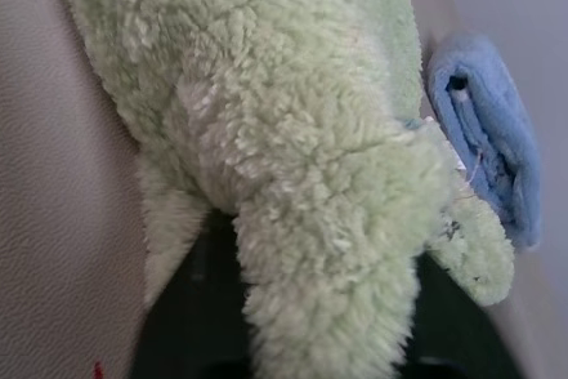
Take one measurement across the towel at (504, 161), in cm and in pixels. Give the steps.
Physical size ~ 17.4 cm
Edge pixels: (447, 39), (539, 235)
Size in pixels = sqrt((539 - 447)**2 + (235 - 39)**2) = 217 px
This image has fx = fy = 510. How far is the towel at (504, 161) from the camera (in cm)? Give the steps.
Depth = focal length * physical size / size in pixels = 510 * 17.4 / 217 = 40.9 cm
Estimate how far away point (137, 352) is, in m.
0.06
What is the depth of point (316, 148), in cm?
6.5
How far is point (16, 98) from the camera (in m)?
0.09
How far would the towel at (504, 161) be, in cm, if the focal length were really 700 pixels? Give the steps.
Depth = focal length * physical size / size in pixels = 700 * 17.4 / 217 = 56.1 cm
